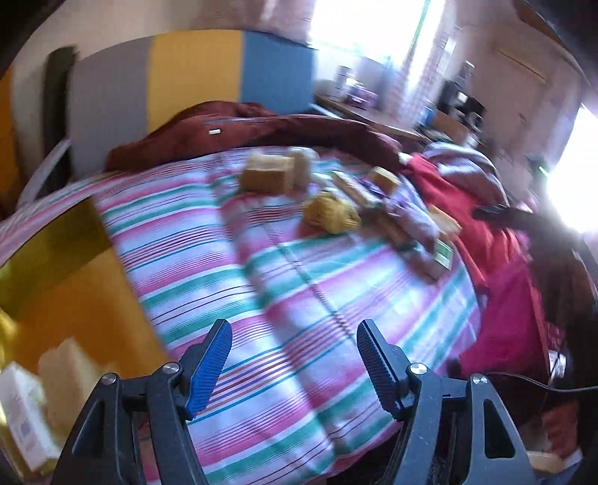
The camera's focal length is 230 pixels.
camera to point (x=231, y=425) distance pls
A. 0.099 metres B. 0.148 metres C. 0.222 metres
B. 0.148 metres

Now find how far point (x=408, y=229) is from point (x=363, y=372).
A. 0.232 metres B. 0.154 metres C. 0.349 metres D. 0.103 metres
A. 0.232 metres

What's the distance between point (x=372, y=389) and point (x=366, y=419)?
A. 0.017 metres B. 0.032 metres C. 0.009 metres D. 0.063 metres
B. 0.032 metres

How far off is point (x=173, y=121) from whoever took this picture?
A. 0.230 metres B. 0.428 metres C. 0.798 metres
B. 0.428 metres

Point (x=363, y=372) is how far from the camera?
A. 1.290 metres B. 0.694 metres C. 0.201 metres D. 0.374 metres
C. 0.201 metres

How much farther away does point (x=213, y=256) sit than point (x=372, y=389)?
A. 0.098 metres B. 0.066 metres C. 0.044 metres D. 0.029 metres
B. 0.066 metres

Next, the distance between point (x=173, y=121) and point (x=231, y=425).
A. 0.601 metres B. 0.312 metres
A. 0.601 metres

